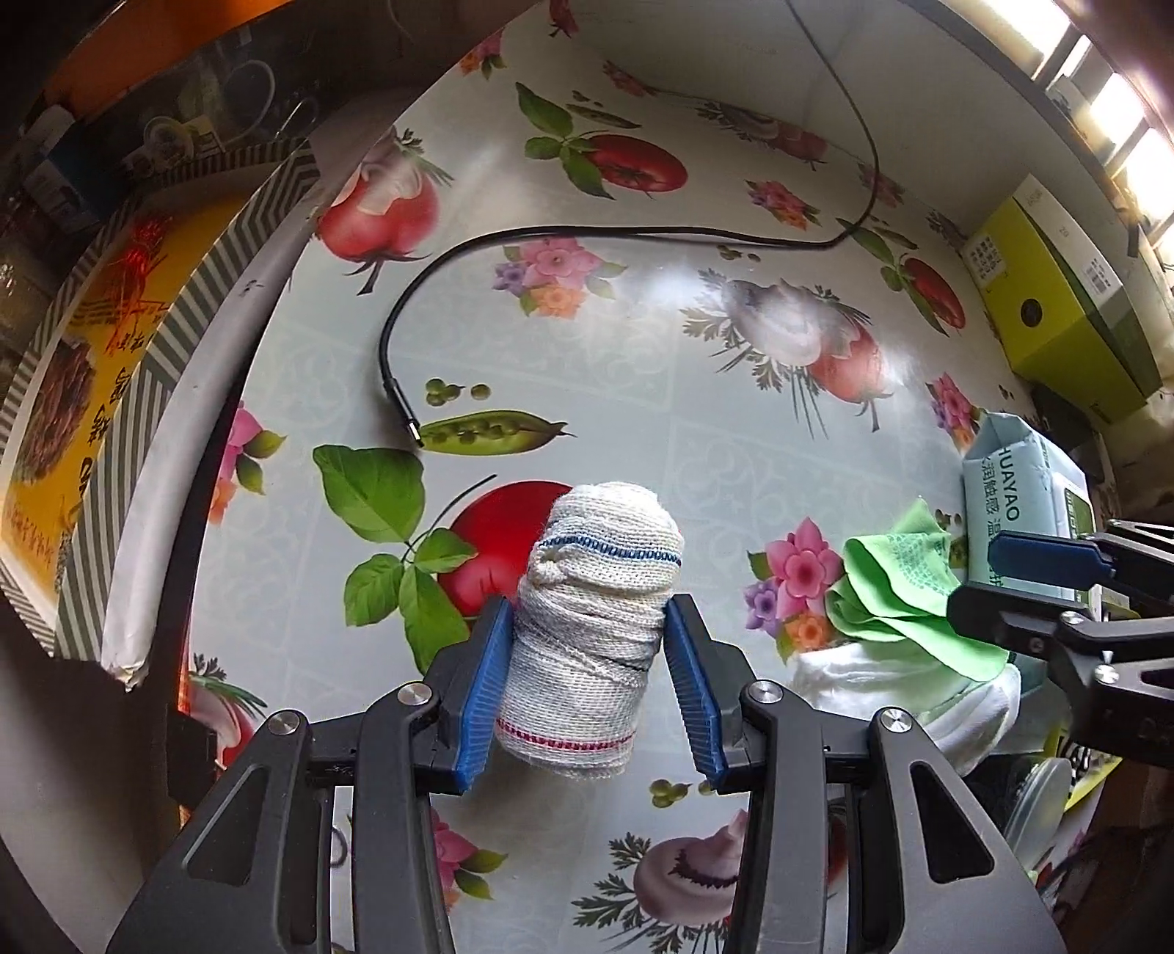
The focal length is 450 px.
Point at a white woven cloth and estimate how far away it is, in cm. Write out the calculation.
Pixel: (605, 561)
Opposite edges: (516, 608), (659, 645)
Size in pixels = √((659 − 516)² + (645 − 608)²) = 148 px
Physical size ≈ 3.7 cm
Distance from the camera = focal length × physical size / size in pixels = 450 × 3.7 / 148 = 11.2 cm
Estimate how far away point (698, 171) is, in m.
0.236
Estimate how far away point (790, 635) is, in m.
0.157
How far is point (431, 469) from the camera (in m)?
0.159
